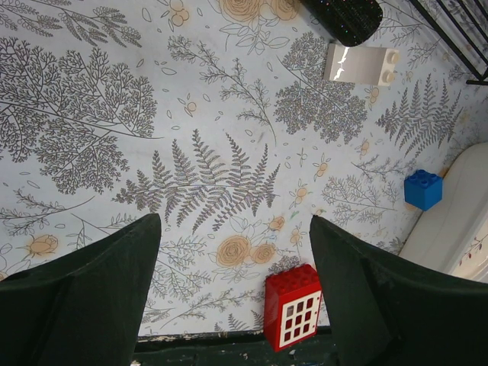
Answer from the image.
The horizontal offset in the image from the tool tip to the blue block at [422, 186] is 9 inches to the right.
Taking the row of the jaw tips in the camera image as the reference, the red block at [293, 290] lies below it.
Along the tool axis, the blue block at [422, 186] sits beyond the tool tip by 6 inches.
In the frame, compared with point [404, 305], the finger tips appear higher.
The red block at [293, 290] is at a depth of 13 inches.
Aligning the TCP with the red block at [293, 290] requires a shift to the right.
